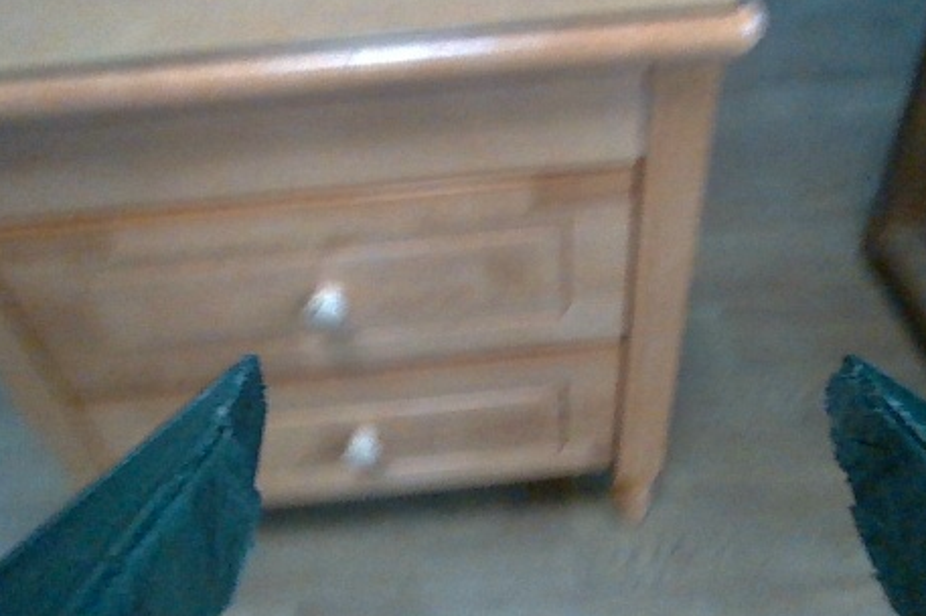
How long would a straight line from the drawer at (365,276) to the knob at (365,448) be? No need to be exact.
160 mm.
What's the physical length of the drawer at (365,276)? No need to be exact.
371 mm.
